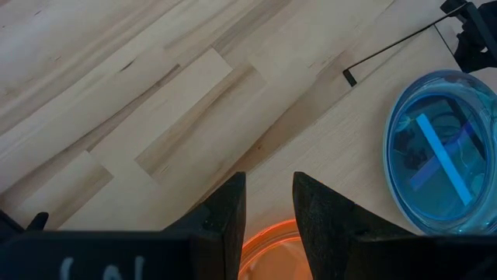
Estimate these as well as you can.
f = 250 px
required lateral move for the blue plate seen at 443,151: right
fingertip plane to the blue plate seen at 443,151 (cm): 12.6
